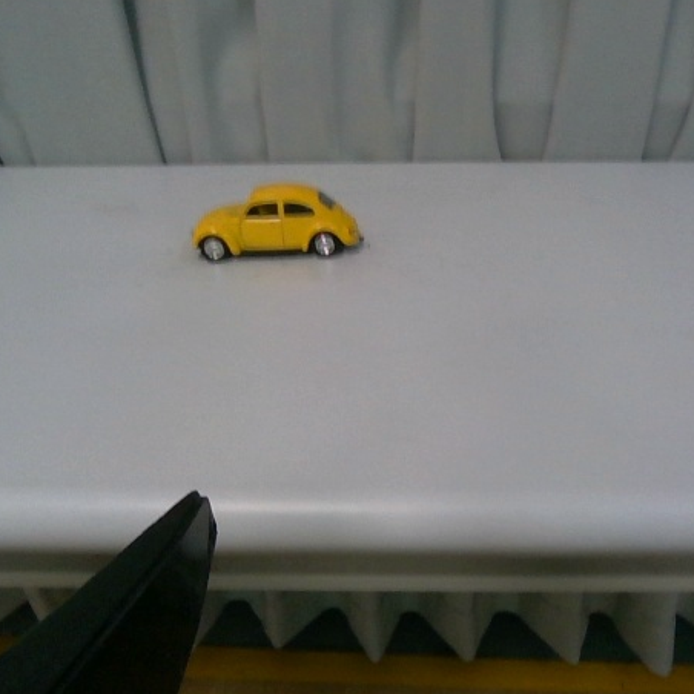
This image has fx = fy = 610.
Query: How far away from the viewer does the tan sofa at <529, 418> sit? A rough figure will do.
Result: I can't answer that: there isn't a tan sofa in the photo.
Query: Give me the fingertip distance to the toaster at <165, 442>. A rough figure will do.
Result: I don't see a toaster.
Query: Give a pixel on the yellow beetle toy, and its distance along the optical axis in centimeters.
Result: <278, 221>, 45 cm
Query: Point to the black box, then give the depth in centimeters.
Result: I don't see any black box in this image.
